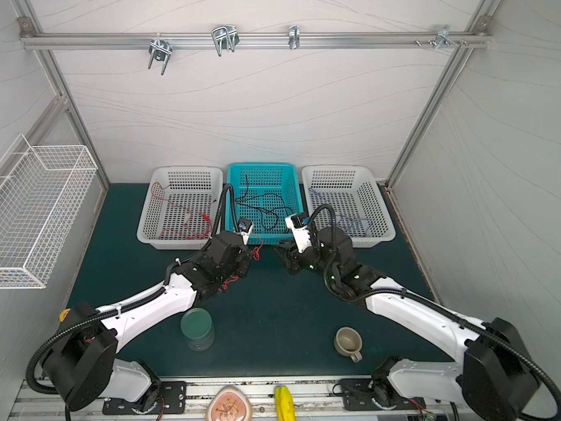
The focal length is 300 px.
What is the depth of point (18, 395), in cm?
75.9
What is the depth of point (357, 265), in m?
0.652
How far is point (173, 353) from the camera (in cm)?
82.1
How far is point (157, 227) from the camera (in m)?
1.084
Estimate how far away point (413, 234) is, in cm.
115.2
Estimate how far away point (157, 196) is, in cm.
113.1
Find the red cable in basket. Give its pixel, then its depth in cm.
(206, 218), 111.8 cm
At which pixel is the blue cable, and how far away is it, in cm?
(367, 232), 107.5 cm
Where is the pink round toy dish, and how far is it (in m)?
(230, 412), 0.706 m
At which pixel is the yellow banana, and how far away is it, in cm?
(287, 419), 67.4 cm
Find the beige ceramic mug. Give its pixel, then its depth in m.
(348, 340), 0.842 m
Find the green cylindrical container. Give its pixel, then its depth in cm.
(197, 328), 75.8 cm
